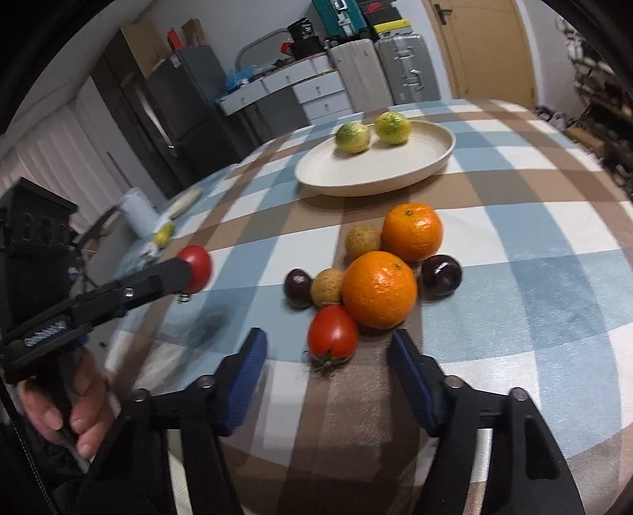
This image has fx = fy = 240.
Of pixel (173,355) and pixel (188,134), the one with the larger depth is pixel (188,134).
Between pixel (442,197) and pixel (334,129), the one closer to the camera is pixel (442,197).
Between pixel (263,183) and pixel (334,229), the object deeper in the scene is pixel (263,183).
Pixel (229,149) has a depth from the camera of 72 in.
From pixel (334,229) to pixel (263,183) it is 9 in.
